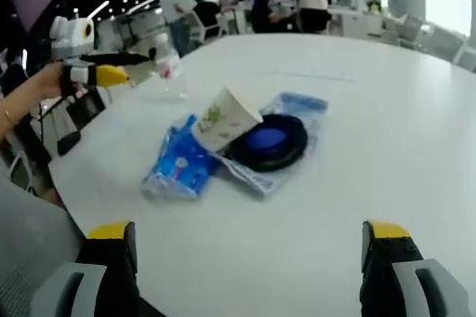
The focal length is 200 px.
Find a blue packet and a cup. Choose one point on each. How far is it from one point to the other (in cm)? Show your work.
Blue packet: pixel (179, 175), depth: about 26.0 cm
Cup: pixel (231, 116), depth: about 23.8 cm
Difference across the image: about 10.7 cm
Depth difference = 26.0 - 23.8 = 2.2 cm
Straight-line distance = sqrt(difference across the image^2 + depth difference^2) = sqrt(10.7^2 + 2.2^2) = 10.9 cm
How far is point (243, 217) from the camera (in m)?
0.216
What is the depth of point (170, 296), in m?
0.145
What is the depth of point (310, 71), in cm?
51.5
